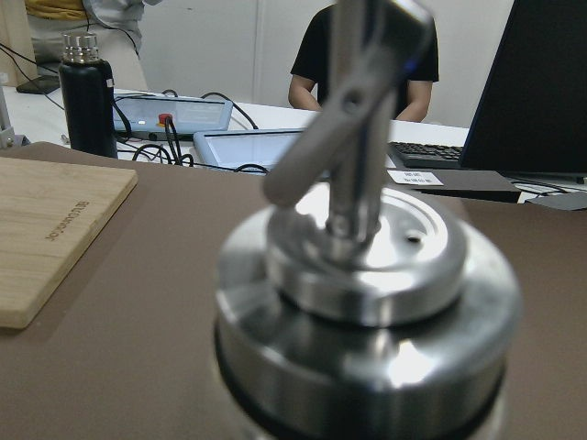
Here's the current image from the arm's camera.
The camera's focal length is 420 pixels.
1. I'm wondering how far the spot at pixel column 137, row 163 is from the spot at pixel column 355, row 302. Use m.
0.460 m
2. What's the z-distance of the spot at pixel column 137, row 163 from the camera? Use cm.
53.7 cm
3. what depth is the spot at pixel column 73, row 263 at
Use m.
0.352 m
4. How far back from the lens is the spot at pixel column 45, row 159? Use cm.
50.4 cm
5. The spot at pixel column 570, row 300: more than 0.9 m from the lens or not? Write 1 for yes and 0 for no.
0
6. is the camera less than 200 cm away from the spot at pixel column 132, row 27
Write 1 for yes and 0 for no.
1
